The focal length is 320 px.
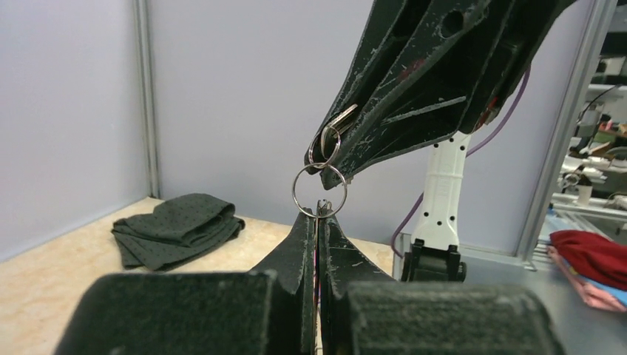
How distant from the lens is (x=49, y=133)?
2.187 feet

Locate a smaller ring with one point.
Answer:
[310,149]

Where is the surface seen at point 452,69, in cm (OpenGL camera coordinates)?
(6.2, 5.0, -14.7)

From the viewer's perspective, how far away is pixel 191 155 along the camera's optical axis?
3.009 feet

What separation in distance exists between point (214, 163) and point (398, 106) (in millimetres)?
828

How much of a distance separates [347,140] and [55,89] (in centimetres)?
79.3

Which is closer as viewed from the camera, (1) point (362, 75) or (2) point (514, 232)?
(1) point (362, 75)

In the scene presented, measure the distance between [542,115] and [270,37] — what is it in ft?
2.080

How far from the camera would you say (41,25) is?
623 millimetres

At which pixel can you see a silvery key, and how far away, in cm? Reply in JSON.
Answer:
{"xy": [342, 117], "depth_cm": 13.5}

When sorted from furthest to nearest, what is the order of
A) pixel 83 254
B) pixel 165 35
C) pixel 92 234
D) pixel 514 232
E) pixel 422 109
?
pixel 165 35 > pixel 514 232 > pixel 92 234 > pixel 83 254 > pixel 422 109

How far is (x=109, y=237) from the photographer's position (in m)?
0.700

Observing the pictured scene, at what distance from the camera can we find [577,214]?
41.81 inches

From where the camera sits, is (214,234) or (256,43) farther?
(256,43)

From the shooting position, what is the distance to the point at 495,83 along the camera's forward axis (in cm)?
14.4

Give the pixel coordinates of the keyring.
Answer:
[294,189]

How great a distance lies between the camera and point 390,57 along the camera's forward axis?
0.134 meters

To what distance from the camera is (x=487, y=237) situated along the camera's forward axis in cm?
77.4

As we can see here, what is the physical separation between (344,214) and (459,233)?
28.9cm

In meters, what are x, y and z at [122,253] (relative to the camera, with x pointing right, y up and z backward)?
(-0.390, -0.150, -0.630)
